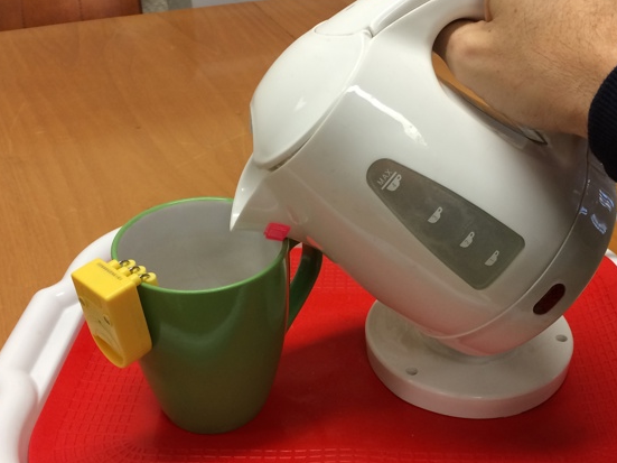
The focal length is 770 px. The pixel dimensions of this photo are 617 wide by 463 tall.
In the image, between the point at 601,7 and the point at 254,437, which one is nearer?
the point at 601,7

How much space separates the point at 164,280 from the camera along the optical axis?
0.49 m

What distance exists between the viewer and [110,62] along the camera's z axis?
0.94 metres

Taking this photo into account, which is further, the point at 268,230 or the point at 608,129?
the point at 268,230

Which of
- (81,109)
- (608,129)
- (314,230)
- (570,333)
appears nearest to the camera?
(608,129)

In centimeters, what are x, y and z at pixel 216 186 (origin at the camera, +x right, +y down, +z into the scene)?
(-8, -4, 71)

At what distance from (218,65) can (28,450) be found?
1.90ft

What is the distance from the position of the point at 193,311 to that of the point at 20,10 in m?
0.91

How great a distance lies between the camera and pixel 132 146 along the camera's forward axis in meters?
0.78

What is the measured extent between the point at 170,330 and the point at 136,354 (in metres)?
0.02

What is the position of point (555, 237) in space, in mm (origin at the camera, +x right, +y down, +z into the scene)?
(133, 3, 407)

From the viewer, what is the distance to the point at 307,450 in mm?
455

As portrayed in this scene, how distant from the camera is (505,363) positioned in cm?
49

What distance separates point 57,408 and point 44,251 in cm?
19

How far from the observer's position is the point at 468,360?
1.62ft

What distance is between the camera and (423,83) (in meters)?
0.39

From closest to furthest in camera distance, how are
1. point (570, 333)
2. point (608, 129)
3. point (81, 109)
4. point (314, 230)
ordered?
point (608, 129) → point (314, 230) → point (570, 333) → point (81, 109)

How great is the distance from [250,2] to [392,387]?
77cm

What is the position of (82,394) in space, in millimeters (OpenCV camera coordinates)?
(-142, 103, 496)

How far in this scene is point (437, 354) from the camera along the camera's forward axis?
19.8 inches

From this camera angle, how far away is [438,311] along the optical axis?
428 millimetres

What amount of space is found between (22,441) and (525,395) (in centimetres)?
30
